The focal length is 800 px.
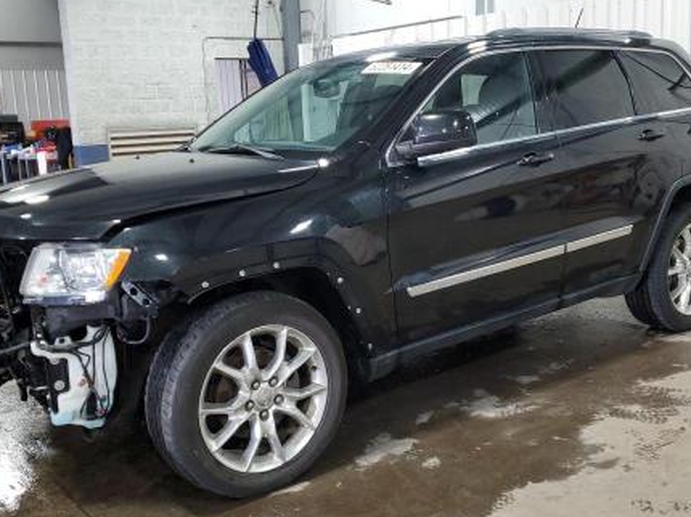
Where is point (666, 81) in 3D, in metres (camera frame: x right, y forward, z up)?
(1.67, 4.20, 0.92)

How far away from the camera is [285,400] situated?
2.80 metres

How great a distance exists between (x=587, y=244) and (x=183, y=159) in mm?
1840

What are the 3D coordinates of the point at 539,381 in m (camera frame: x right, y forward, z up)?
(0.92, 3.82, -0.58)

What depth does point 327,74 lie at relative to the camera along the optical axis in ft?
12.2

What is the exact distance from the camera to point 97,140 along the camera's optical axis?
11.2m

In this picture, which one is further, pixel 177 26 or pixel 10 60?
pixel 10 60

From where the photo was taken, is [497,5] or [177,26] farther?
[177,26]

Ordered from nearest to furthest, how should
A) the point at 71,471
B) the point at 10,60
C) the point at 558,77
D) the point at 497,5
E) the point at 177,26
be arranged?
1. the point at 71,471
2. the point at 558,77
3. the point at 497,5
4. the point at 177,26
5. the point at 10,60

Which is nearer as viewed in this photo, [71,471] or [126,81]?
[71,471]

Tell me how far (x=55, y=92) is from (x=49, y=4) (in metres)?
1.79

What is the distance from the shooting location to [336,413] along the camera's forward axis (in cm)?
293

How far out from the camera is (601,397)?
3.59 meters

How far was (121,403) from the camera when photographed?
8.83ft

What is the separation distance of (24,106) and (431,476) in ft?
52.2

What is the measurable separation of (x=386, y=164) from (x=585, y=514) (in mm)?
1390

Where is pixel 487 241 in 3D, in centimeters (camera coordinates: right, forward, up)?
(58, 328, 7)

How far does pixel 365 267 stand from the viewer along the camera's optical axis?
291 cm

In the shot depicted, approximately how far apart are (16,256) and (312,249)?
1.03 metres

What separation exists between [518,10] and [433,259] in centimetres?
643

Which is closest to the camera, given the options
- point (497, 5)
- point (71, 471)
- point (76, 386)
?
point (76, 386)

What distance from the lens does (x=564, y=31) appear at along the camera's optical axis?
3.85 meters

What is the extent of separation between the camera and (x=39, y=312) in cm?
260
